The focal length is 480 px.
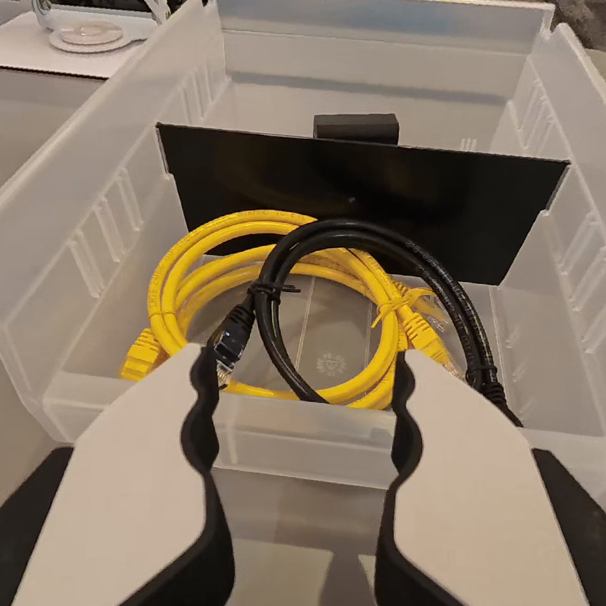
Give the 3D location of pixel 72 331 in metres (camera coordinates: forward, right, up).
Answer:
(0.178, -0.086, -0.013)

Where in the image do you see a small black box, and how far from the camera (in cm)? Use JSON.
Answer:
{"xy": [355, 126], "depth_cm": 31.3}

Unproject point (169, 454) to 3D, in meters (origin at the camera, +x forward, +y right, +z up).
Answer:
(0.084, -0.025, -0.029)

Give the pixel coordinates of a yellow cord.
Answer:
[169, 282]

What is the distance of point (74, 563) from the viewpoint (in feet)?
0.206

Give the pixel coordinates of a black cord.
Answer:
[385, 247]

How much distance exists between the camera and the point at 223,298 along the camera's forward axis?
0.275 metres

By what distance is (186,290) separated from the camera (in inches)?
9.30

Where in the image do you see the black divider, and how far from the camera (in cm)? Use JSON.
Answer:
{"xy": [355, 185], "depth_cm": 25.6}

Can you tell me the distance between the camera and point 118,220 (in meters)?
0.214

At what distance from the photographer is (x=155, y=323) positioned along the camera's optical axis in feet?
0.675

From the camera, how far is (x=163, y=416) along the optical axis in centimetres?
9.5

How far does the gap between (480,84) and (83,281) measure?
29.2cm

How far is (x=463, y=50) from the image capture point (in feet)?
1.119

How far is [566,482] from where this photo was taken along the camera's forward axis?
0.257ft
